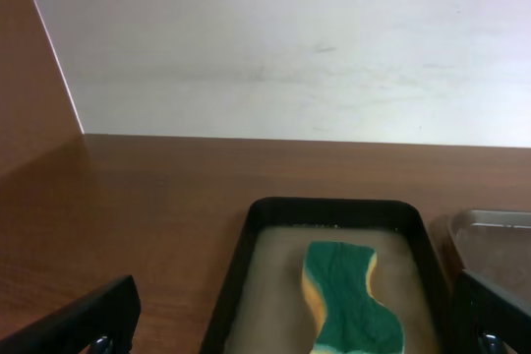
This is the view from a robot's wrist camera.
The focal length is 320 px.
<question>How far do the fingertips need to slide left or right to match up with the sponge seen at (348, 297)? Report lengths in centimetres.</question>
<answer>4.2 right</answer>
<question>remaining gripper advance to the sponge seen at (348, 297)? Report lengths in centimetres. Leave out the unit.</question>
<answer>12.3</answer>
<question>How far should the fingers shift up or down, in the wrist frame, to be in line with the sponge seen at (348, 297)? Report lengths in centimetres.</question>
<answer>13.2 down</answer>
